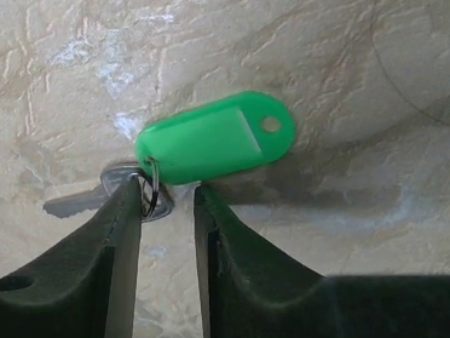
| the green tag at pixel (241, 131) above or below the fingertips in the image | Above. |
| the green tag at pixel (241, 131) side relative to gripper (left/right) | Right. |
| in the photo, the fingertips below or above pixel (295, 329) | Above. |
